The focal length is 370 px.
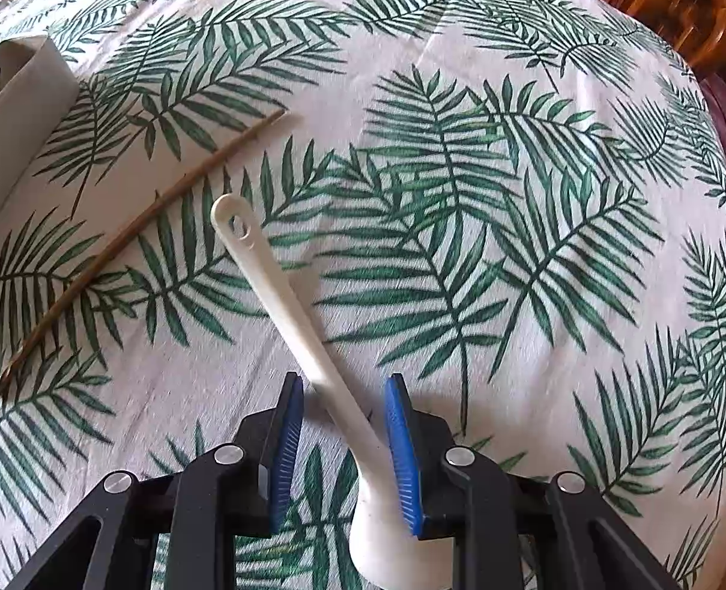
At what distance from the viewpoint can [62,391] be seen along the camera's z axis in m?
0.12

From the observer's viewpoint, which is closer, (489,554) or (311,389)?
(489,554)

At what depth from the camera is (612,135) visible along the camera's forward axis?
183 millimetres

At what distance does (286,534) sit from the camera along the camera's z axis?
111mm

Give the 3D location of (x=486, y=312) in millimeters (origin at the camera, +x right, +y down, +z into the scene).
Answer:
(49, 7, 141)

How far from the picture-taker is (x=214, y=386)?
12.5 centimetres

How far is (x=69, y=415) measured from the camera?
114 mm

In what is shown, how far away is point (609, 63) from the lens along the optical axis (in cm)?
21.4

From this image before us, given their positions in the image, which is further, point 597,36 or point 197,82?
point 597,36

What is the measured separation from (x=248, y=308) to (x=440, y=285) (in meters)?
0.07

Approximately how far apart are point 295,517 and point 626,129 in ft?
0.95

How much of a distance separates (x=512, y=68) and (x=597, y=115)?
6.4 cm

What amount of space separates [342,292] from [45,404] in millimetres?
144

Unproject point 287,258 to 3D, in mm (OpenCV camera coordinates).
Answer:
(-29, -14, 142)

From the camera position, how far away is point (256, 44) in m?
0.18

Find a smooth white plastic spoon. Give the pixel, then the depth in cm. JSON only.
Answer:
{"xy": [286, 303], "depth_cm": 13.0}

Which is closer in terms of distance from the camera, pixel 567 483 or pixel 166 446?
pixel 567 483

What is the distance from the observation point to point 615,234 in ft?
0.52
